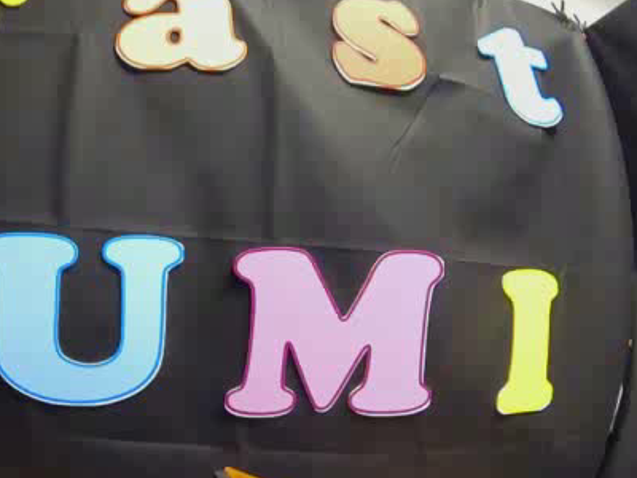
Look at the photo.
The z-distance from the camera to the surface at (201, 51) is 850 mm.
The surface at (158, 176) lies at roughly 804 mm from the camera.
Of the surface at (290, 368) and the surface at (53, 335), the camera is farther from the surface at (290, 368).
